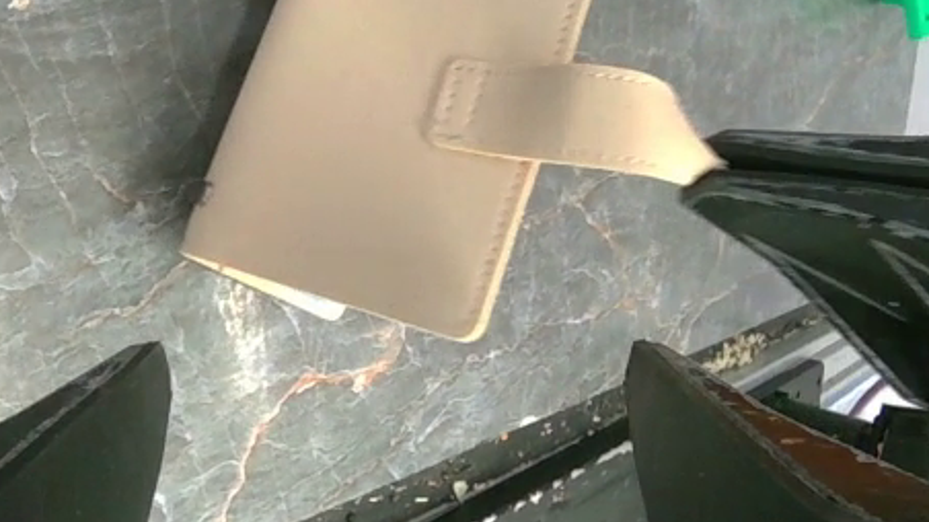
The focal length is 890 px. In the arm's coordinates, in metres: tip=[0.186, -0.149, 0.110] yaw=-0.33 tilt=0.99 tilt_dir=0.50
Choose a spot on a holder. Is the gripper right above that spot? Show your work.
Holder: at (385, 128)
Going straight down, the gripper lands at: (89, 255)
Gap right in the image ≈ 0.046 m
Gap up in the image ≈ 0.032 m
Image right, in the arm's axes = (cos(yaw), sin(yaw)) = (cos(-0.33), sin(-0.33)) = (0.946, -0.324)
Image up, in the arm's axes = (-sin(yaw), cos(yaw)) = (0.324, 0.946)
Move = gap right × image right + gap up × image up = 0.046 × (0.946, -0.324) + 0.032 × (0.324, 0.946) = (0.054, 0.015) m
New position = tip + move = (0.186, -0.149) + (0.054, 0.015) = (0.240, -0.134) m
Distance to move = √(0.054² + 0.015²) = 0.056 m
Lined up (within 0.02 m)? 0.056 ≥ 0.02, so no
